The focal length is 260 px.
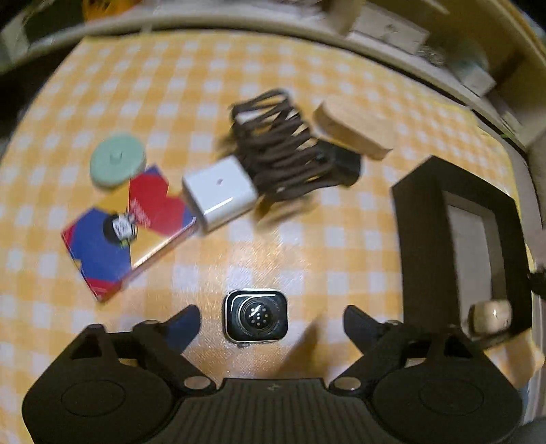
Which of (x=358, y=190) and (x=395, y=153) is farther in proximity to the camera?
(x=395, y=153)

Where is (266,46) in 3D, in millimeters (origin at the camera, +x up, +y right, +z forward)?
(255, -8, 246)

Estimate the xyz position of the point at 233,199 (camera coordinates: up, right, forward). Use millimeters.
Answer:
(35, -27, 175)

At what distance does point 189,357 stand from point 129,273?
7.1 centimetres

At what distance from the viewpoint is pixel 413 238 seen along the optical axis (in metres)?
0.214

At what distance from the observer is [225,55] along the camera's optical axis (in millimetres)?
235

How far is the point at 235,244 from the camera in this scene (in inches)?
7.60

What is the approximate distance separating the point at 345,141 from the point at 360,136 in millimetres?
19

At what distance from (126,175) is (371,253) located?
21.8 cm

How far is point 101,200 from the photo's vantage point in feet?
0.503

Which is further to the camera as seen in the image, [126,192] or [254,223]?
[254,223]

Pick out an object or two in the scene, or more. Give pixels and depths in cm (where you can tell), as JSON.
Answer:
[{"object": "checked mat", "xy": [307, 222], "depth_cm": 21.2}, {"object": "coiled brown cable", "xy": [283, 147]}, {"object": "cream earbud case", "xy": [490, 316]}, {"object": "colourful card box", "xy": [130, 229], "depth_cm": 15.5}]

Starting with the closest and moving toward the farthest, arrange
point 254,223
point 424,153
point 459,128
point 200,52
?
point 254,223 → point 200,52 → point 424,153 → point 459,128

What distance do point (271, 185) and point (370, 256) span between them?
112 millimetres

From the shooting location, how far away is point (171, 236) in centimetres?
16.4

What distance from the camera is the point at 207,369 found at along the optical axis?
0.536 feet

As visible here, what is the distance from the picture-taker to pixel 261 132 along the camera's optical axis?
0.180 metres

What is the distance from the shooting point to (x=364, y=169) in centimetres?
24.4
